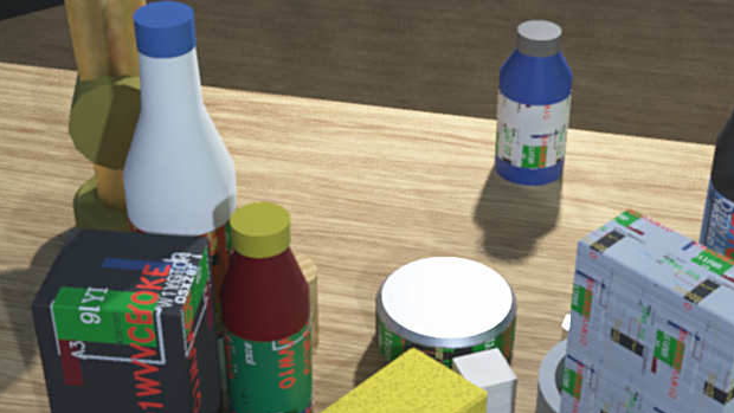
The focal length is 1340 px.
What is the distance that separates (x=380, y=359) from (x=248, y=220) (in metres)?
0.18

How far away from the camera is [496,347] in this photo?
0.78 metres

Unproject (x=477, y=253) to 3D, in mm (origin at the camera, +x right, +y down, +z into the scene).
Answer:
(74, 32, 893)

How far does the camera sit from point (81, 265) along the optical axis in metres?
0.68

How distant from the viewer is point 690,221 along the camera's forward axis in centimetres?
92.3

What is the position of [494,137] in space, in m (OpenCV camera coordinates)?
(0.097, -0.052, 1.016)

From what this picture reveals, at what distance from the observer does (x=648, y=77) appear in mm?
2889

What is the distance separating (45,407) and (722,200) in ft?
1.32

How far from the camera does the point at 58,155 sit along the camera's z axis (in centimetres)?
99.6

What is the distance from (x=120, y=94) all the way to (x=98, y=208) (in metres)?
0.10

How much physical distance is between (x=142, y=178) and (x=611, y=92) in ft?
7.34

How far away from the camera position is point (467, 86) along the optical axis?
2.86m

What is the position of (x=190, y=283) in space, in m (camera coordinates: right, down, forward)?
(-0.088, 0.038, 0.669)

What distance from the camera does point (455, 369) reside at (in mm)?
762

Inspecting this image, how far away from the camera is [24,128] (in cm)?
102.9

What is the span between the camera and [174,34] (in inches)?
26.09
